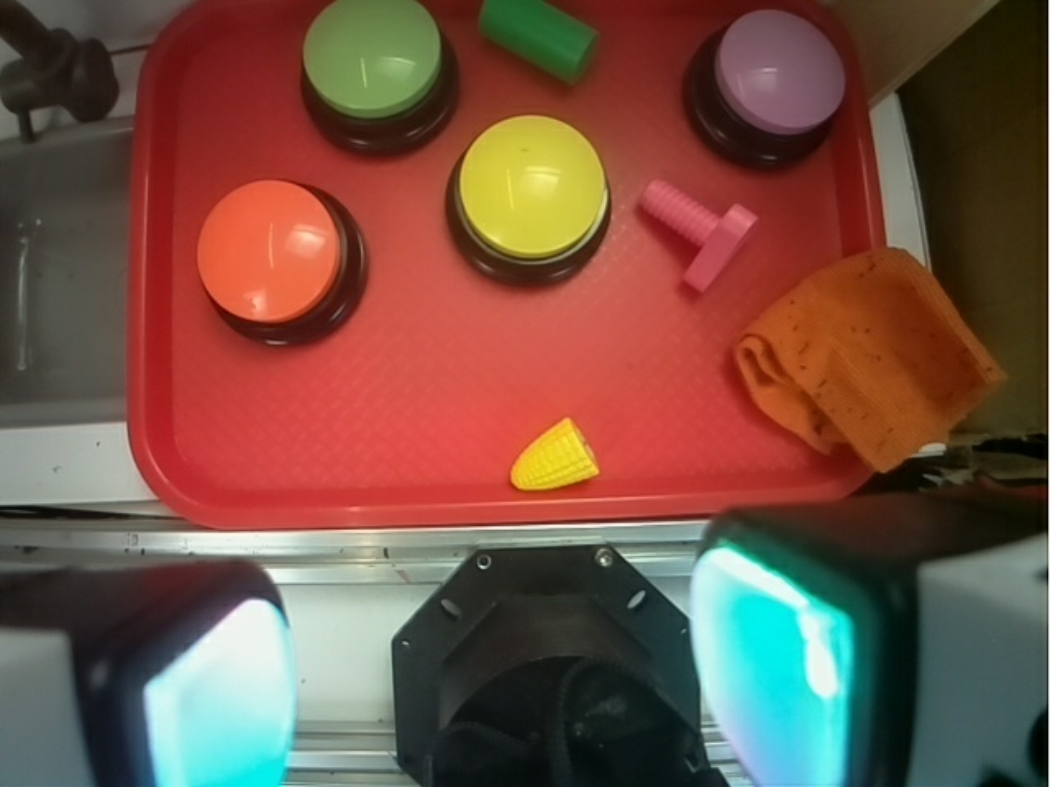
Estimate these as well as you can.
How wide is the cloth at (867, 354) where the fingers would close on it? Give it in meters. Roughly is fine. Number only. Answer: 0.10
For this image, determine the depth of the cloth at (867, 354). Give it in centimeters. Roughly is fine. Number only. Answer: 26
